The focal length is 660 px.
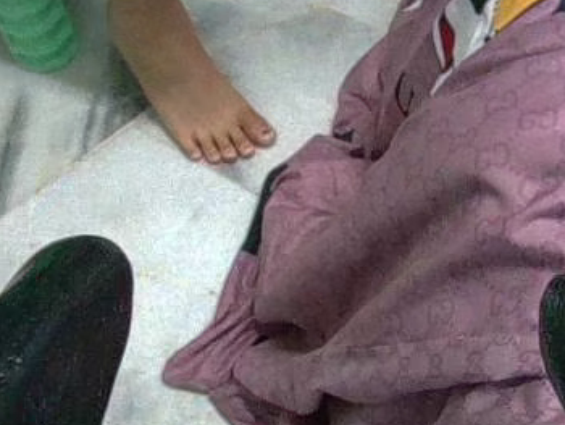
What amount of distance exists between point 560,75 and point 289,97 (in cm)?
56.8

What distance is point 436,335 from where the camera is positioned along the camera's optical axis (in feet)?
0.92

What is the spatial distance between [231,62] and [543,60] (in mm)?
611

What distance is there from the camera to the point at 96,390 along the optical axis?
0.09 meters

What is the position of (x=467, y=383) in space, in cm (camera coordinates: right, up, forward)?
(7.7, -7.1, 26.5)

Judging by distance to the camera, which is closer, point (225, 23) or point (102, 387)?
point (102, 387)

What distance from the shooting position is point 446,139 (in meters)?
0.30

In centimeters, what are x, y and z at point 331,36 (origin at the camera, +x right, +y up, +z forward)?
(6.6, 23.3, 87.6)

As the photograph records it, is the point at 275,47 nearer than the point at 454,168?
No

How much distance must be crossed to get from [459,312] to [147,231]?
1.708ft

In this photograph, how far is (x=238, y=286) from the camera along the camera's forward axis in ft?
2.24

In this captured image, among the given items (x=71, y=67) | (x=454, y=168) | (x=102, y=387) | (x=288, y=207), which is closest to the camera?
(x=102, y=387)

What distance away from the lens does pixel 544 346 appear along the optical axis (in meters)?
0.10

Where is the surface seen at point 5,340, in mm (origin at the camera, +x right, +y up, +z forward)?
(-29, -13, 68)

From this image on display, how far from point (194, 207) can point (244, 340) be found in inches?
7.19

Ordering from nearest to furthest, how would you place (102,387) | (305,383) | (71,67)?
1. (102,387)
2. (305,383)
3. (71,67)

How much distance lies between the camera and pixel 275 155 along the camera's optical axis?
0.78 meters

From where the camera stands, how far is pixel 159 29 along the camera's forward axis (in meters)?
0.69

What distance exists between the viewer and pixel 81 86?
847mm

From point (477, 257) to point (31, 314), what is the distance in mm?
218

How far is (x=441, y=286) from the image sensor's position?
28.1cm

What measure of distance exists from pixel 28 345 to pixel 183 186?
27.75 inches

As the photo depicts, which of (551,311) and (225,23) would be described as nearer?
(551,311)
